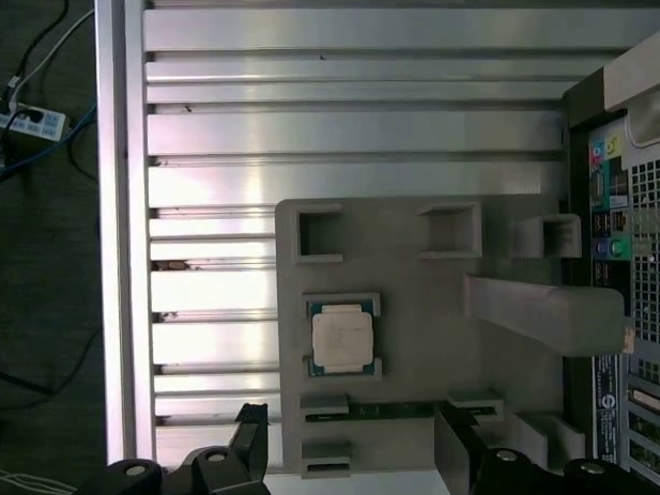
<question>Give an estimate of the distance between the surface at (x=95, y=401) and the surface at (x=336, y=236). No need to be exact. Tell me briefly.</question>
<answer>About 110 cm apart.</answer>
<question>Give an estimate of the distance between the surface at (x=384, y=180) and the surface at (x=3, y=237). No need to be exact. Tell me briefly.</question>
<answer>About 120 cm apart.</answer>
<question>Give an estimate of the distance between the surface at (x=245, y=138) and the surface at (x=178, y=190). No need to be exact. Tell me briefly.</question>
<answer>About 6 cm apart.</answer>
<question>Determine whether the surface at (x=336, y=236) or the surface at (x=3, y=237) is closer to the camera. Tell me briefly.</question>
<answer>Pretty sure it's the surface at (x=336, y=236).</answer>
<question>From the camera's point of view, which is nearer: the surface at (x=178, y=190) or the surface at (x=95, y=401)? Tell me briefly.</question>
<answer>The surface at (x=178, y=190) is nearer.</answer>
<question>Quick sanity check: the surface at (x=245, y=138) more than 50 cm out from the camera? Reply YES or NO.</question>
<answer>NO.</answer>
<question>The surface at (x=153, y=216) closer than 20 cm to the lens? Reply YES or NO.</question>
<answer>NO.</answer>
